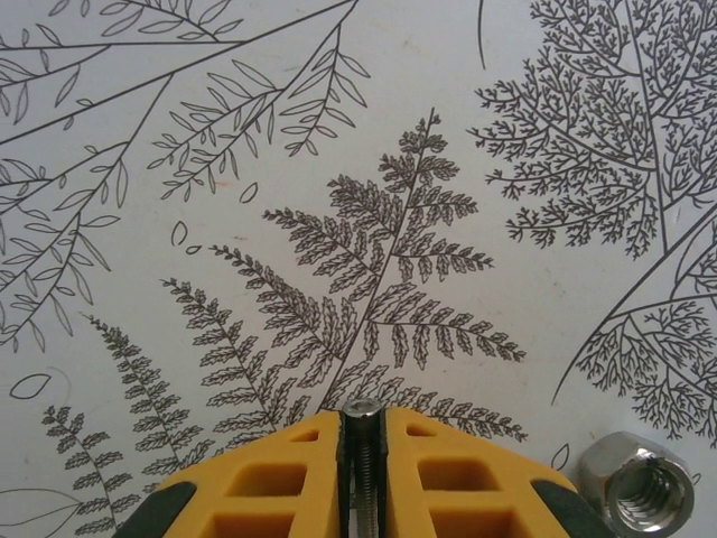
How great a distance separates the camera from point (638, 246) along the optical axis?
0.09m

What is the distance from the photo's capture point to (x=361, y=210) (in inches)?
3.60

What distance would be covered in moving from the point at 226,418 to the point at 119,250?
4.2 cm

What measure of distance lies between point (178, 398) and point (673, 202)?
113 mm

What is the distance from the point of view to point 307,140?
0.09m

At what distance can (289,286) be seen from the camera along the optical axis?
0.304ft

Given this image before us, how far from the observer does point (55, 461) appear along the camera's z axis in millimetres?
95

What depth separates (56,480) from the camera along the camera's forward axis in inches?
3.77

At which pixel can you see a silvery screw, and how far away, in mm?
(361,460), 88 mm

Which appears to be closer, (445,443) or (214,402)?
(445,443)

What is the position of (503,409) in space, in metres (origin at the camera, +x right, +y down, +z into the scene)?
(0.032, 0.030, 0.095)

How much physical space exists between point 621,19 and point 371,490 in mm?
108

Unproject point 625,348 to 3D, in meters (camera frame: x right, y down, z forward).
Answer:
(0.059, 0.017, 0.094)

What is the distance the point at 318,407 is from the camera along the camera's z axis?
0.10 meters

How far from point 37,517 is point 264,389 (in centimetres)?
5.8

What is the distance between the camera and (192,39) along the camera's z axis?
8.8cm
